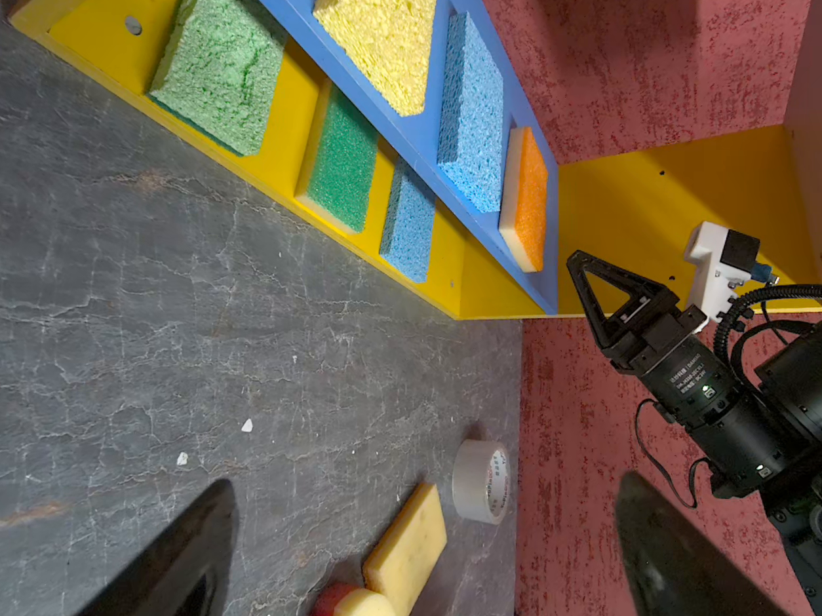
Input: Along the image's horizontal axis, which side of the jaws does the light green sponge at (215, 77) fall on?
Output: Left.
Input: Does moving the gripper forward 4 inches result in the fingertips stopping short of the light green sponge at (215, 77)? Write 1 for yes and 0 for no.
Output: 1
